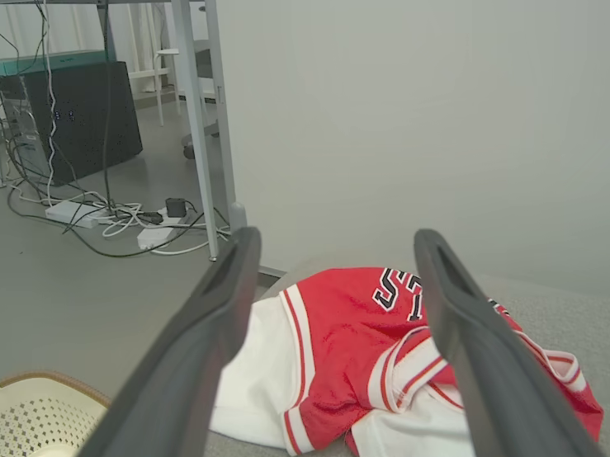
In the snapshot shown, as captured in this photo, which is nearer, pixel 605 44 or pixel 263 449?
pixel 263 449

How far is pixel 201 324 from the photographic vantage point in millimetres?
78

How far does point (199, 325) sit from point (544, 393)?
0.060 metres

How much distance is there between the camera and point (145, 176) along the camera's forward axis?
1976 millimetres

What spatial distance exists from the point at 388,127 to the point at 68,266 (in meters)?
1.100

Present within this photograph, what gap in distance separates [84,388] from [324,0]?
2.421 ft

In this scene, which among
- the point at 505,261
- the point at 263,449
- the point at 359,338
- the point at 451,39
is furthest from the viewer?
the point at 505,261

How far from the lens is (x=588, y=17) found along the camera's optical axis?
0.520 m

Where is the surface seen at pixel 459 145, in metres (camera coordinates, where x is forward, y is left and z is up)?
(0.686, -0.273, 0.146)

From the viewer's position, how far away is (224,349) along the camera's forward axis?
8.1cm

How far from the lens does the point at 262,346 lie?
358 millimetres

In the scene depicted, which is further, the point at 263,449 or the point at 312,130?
the point at 312,130

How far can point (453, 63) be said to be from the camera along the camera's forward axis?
635mm

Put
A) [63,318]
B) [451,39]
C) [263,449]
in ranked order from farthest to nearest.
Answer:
[63,318] → [451,39] → [263,449]

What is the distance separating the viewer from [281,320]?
0.368 meters

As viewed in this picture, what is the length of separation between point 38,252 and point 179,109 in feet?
6.539

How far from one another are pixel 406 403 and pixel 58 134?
6.419 ft

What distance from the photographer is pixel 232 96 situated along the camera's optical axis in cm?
87.8

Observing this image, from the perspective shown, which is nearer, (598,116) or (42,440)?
(598,116)

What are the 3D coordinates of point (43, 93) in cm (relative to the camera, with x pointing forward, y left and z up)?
(171.6, 106.2, 55.1)

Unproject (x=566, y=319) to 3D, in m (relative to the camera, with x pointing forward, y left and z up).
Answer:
(0.379, -0.261, -0.092)

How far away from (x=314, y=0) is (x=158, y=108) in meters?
2.885

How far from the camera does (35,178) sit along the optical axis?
186.0cm
